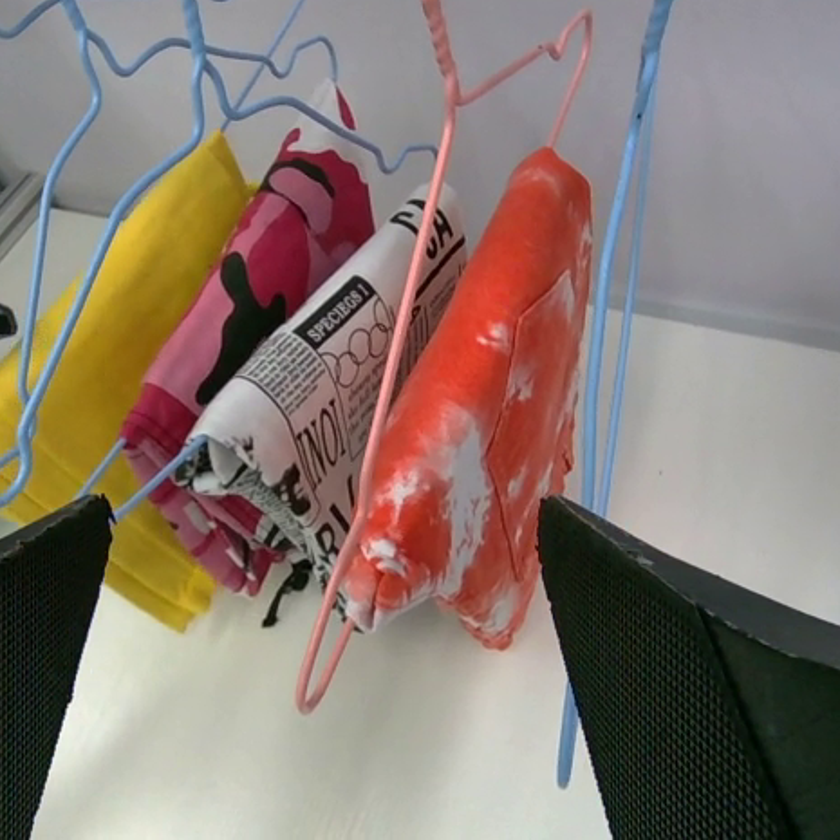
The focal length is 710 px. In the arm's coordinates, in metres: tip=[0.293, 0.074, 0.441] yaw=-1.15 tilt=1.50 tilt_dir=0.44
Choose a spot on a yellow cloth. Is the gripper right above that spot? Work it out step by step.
Yellow cloth: at (165, 248)
Spot straight below the gripper: (438, 797)
Offset right in the image: about -0.131 m
Offset up in the image: about 0.272 m
Image right, in the arm's axes = (cos(yaw), sin(yaw)) = (cos(-1.15), sin(-1.15)) = (0.408, -0.913)
Image up, in the arm's axes = (-sin(yaw), cos(yaw)) = (0.913, 0.408)
Move = offset right * image right + offset up * image up = -0.131 * (0.408, -0.913) + 0.272 * (0.913, 0.408) = (0.195, 0.231) m
Goal = tip + move = (0.293, 0.074) + (0.195, 0.231) = (0.488, 0.305) m
Length of the move = sqrt(0.195^2 + 0.231^2) = 0.302 m
Lined up (within 0.02 m)? 0.302 >= 0.02, so no
